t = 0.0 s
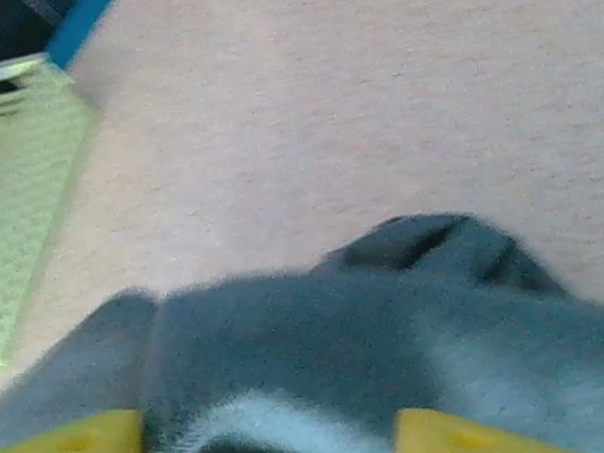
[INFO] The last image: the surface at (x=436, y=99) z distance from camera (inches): 17.7
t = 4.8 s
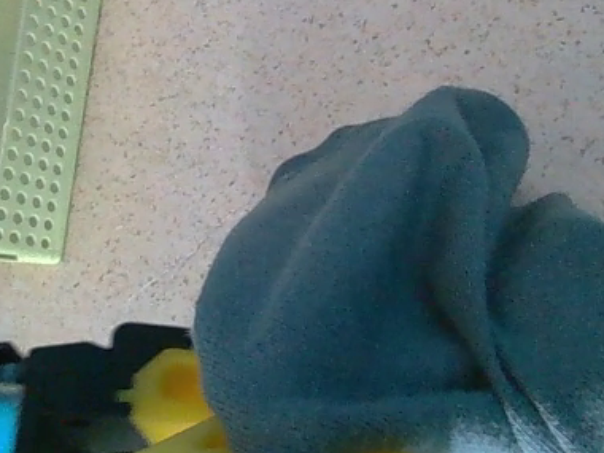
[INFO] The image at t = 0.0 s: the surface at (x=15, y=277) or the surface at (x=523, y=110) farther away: surface at (x=15, y=277)
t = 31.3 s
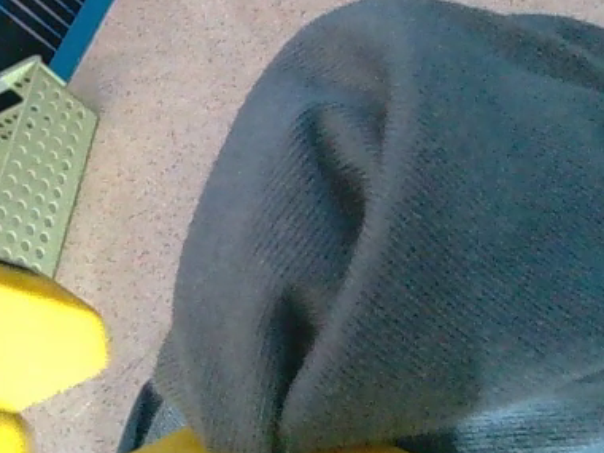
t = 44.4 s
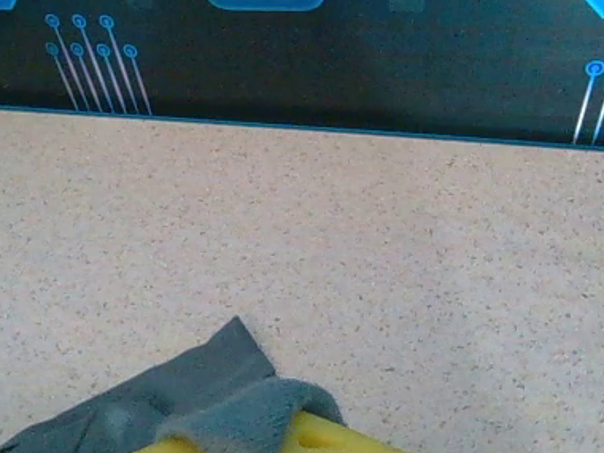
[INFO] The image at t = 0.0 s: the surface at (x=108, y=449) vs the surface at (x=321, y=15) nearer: surface at (x=108, y=449)
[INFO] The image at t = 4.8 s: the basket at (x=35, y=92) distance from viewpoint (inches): 17.9
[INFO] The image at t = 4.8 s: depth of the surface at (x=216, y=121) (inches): 17.6
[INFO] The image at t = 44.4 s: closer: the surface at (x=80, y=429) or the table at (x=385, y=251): surface at (x=80, y=429)
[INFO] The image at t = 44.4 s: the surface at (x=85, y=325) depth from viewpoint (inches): 22.7
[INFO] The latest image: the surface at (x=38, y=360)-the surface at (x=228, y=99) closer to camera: surface at (x=38, y=360)
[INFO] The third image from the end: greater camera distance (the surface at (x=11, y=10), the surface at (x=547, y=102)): surface at (x=11, y=10)
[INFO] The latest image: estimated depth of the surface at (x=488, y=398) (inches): 19.6
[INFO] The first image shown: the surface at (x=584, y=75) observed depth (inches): 16.0
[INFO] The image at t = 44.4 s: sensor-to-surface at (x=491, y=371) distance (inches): 20.2
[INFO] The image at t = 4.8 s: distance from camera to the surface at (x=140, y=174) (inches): 18.5
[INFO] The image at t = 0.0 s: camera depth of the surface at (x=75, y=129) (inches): 23.4
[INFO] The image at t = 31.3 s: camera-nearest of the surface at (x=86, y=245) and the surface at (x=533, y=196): surface at (x=533, y=196)
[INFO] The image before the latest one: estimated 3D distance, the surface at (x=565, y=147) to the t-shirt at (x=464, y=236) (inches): 0.9
